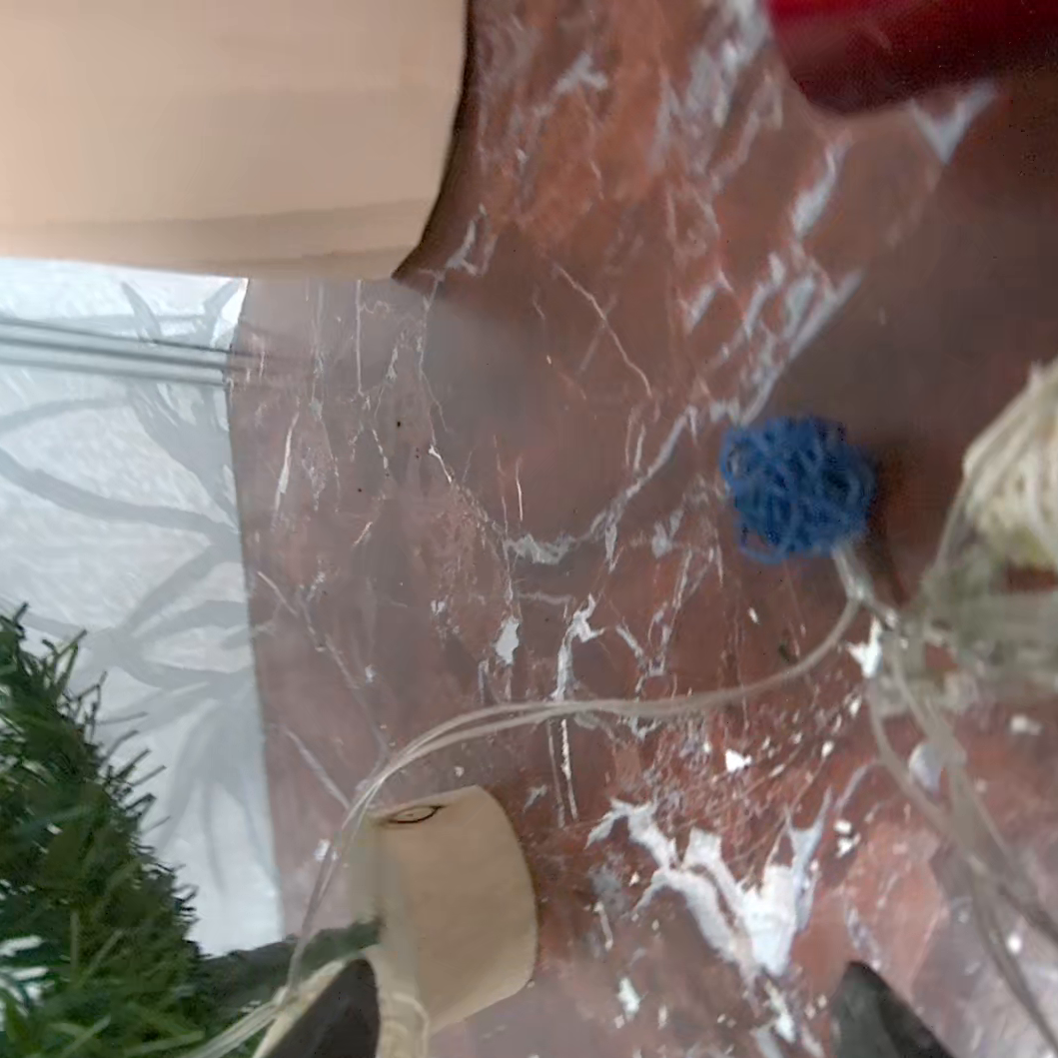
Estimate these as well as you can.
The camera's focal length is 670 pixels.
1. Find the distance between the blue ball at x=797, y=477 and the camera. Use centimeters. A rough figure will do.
The camera is 12 cm from the blue ball at x=797, y=477.
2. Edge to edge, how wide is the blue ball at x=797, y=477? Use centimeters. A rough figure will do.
About 3 cm.
